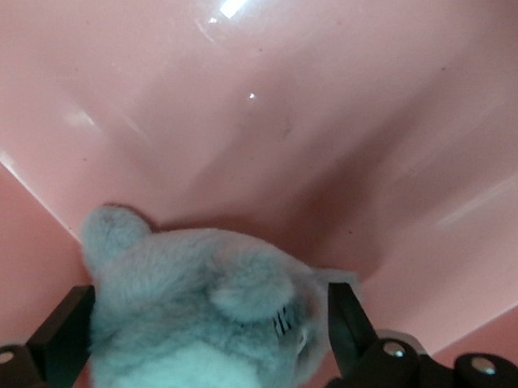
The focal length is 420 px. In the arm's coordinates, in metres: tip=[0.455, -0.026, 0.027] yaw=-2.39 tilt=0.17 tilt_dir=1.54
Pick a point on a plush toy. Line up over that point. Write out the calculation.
Plush toy: at (207, 313)
Going straight down, the gripper lands at: (211, 293)
Error right in the image ≈ 0.005 m
Error up in the image ≈ 0.016 m (measured parallel to the ground, though from here the point appears below the landing spot)
Image right, in the arm's axes = (cos(yaw), sin(yaw)) = (cos(-2.39), sin(-2.39)) = (-0.731, -0.683)
Image up, in the arm's axes = (-sin(yaw), cos(yaw)) = (0.683, -0.731)
Move = error right × image right + error up × image up = 0.005 × (-0.731, -0.683) + 0.016 × (0.683, -0.731) = (0.007, -0.015) m
Target = tip + move = (0.455, -0.026) + (0.007, -0.015) = (0.462, -0.041) m
Distance to move = √(0.007² + (-0.015)²) = 0.017 m
Lined up to begin with (within 0.02 m)? 0.017 < 0.02, so yes
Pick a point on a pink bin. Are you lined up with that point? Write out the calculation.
Pink bin: at (324, 69)
Going straight down, the gripper lands at: (211, 293)
Error right in the image ≈ 0.043 m
Error up in the image ≈ 0.084 m
Image right, in the arm's axes = (cos(yaw), sin(yaw)) = (cos(-2.39), sin(-2.39)) = (-0.731, -0.683)
Image up, in the arm's axes = (-sin(yaw), cos(yaw)) = (0.683, -0.731)
Move = error right × image right + error up × image up = 0.043 × (-0.731, -0.683) + 0.084 × (0.683, -0.731) = (0.026, -0.091) m
Target = tip + move = (0.455, -0.026) + (0.026, -0.091) = (0.481, -0.117) m
Distance to move = √(0.026² + (-0.091)²) = 0.095 m
Lined up (within 0.02 m)? 0.095 ≥ 0.02, so no
